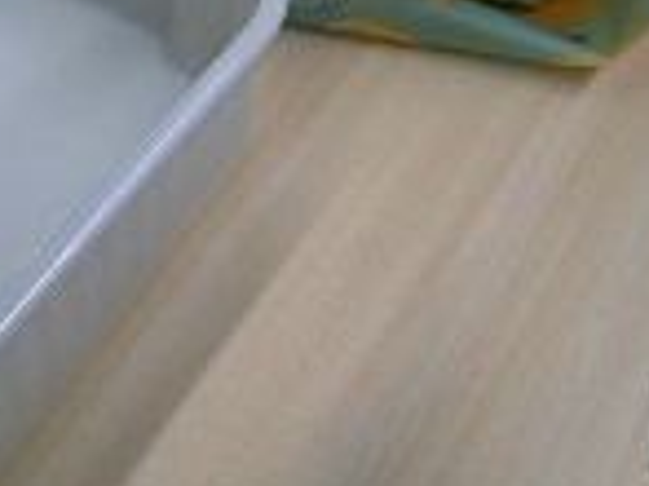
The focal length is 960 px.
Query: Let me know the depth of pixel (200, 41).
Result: 0.192 meters, roughly.
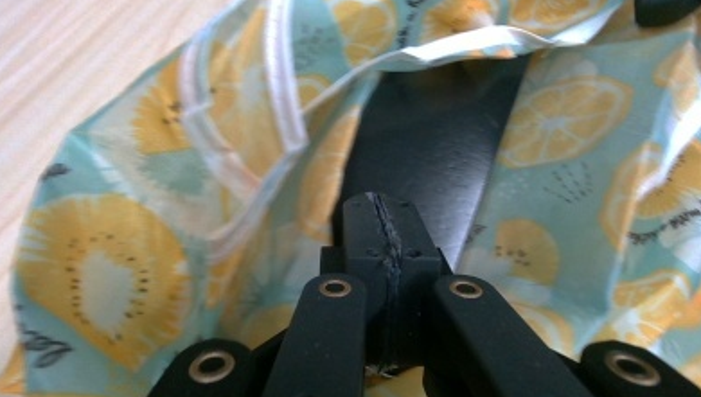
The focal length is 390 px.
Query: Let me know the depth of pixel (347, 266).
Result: 0.080 meters, roughly.
